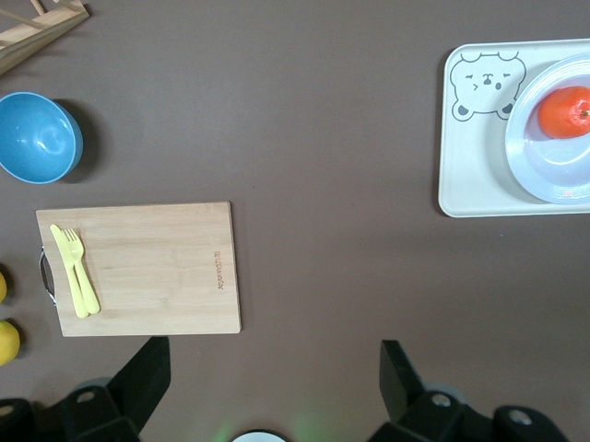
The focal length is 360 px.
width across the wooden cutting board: 32.3 centimetres
